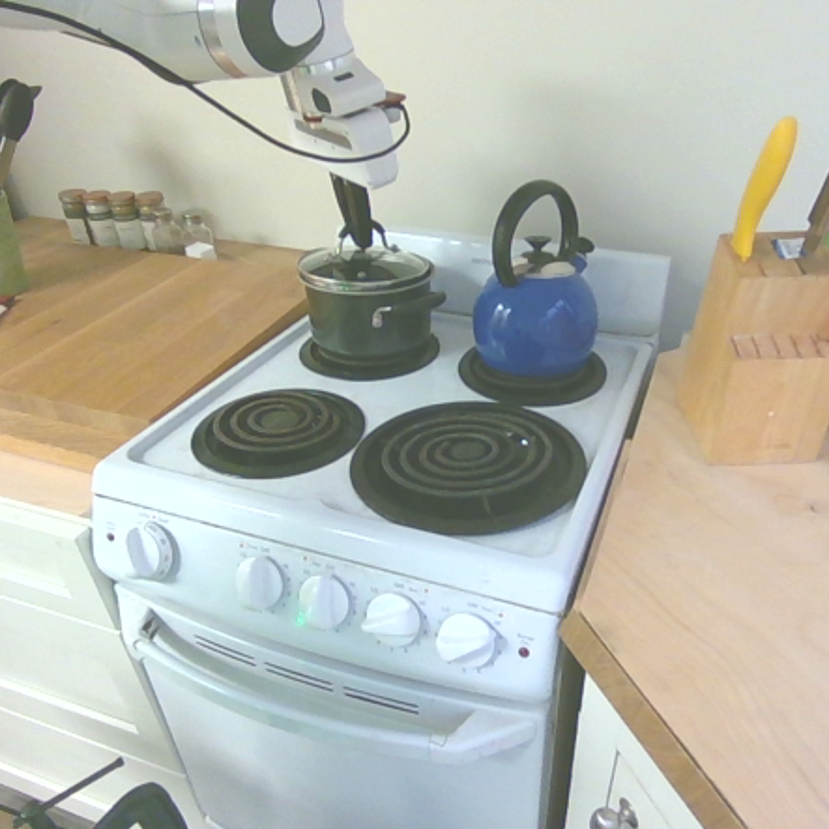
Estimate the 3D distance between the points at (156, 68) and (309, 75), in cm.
14.8
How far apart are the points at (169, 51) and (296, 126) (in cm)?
19.5
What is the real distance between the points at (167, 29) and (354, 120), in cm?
18.6
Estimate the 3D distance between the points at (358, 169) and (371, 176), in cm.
2.6
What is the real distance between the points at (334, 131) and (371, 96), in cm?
7.2
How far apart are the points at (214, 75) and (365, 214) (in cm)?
22.4
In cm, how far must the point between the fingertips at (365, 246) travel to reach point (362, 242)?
1.5
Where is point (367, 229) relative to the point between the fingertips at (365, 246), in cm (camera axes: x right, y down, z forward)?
0.5, -1.5, -2.1
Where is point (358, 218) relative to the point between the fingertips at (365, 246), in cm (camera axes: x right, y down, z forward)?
-0.4, -2.3, -3.8
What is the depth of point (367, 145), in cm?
76.1
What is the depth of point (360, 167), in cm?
78.5
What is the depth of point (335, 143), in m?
0.809
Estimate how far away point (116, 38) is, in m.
0.665
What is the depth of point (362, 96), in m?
0.745
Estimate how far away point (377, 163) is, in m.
0.773
